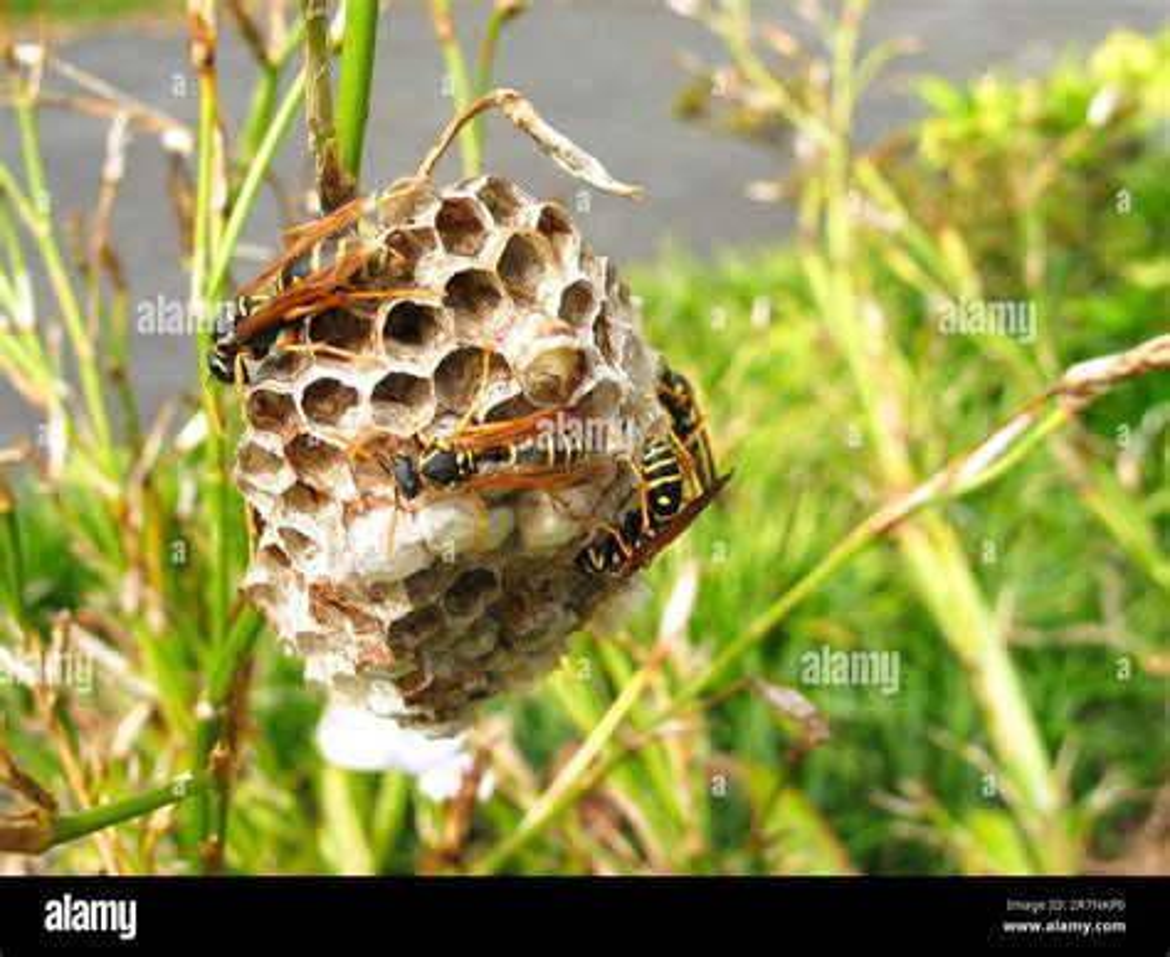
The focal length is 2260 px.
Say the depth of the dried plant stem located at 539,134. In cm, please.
18.0 centimetres, roughly.
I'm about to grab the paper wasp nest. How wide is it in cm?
Maybe 3.1 centimetres.
